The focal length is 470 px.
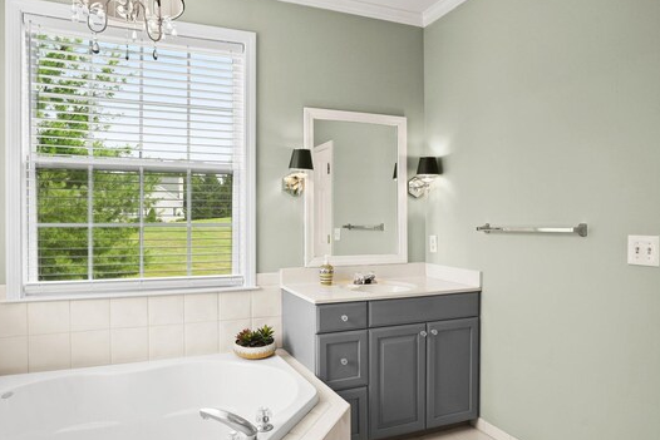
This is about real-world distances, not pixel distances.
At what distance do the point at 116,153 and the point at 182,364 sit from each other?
1.20 m

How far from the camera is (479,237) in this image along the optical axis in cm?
280

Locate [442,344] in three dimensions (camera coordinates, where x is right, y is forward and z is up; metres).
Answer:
(0.63, 2.69, -0.71)

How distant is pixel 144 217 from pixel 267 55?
1.22m

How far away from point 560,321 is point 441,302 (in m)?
0.61

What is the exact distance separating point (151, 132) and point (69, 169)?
471mm

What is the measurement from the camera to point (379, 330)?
252 centimetres

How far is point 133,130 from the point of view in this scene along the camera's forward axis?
2.56 m

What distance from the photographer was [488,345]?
9.00 feet

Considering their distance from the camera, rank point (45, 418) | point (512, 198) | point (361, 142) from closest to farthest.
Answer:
1. point (45, 418)
2. point (512, 198)
3. point (361, 142)

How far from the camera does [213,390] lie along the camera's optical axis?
2.44 metres

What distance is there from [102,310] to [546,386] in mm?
2326

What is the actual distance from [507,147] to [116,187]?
84.5 inches

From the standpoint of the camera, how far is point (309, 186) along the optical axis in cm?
293

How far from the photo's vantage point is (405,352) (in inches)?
102

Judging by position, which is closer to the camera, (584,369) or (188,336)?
(584,369)

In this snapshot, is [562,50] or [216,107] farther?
[216,107]

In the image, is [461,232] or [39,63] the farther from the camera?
[461,232]

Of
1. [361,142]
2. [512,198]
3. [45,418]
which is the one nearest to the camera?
[45,418]

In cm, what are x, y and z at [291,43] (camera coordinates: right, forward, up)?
(-24, 293, 109)

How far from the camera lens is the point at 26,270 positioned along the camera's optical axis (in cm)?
235

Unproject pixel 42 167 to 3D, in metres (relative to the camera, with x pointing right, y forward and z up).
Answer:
(-1.50, 2.39, 0.27)

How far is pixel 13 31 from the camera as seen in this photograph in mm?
2296
